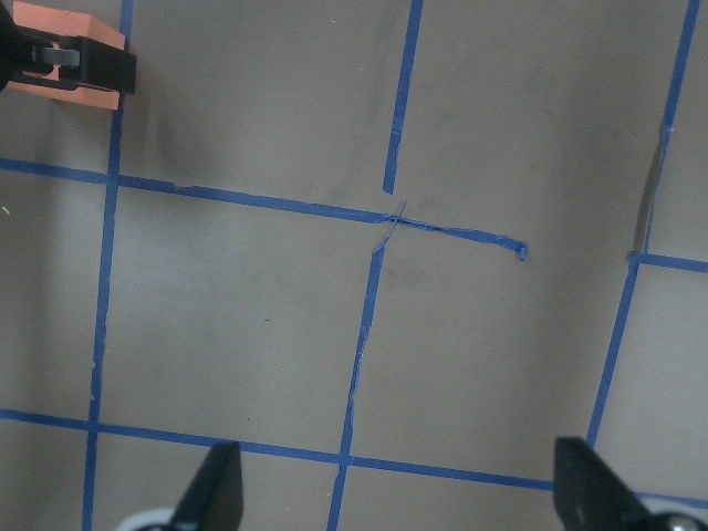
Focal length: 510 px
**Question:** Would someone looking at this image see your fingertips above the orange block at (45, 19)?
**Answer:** no

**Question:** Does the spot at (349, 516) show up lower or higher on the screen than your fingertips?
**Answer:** lower

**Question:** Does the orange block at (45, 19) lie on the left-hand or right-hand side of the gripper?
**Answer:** left

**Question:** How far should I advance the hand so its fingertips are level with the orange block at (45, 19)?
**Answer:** approximately 9.2 inches

